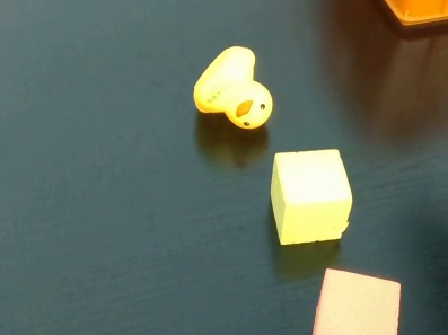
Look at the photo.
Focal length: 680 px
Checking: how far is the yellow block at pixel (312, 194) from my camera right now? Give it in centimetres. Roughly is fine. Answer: about 35 cm
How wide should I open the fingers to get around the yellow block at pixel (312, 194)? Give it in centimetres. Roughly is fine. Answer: about 4 cm
